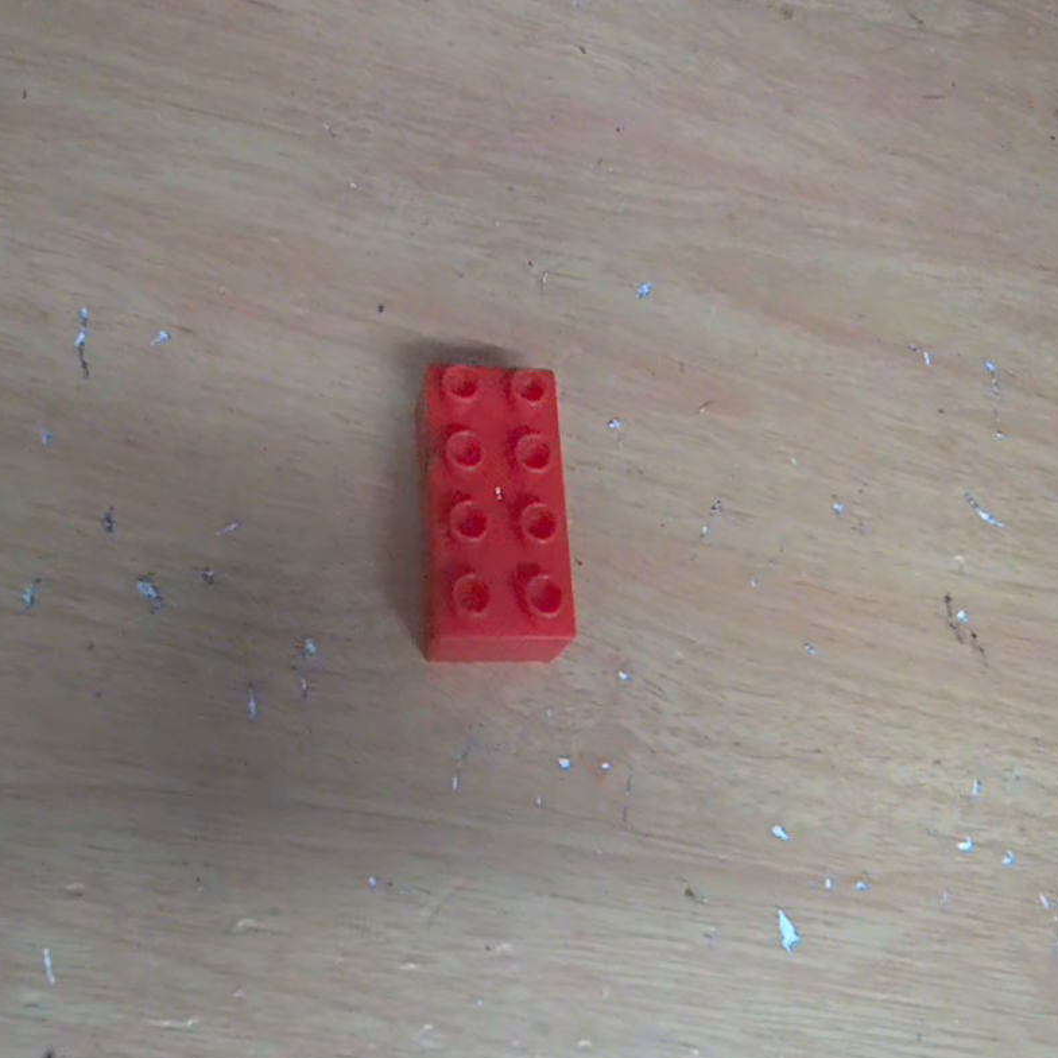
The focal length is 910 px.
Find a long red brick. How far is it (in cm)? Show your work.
Position in the image: (502, 510)
Edge pixels: (495, 366), (502, 662)
Size in pixels = √((502 − 495)² + (662 − 366)²) = 296 px
True size ≈ 6.7 cm
Distance from the camera = focal length × true size / size in pixels = 910 × 6.7 / 296 = 20.6 cm
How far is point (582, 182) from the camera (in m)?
0.265
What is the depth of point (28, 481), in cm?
20.9
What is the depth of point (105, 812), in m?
0.193
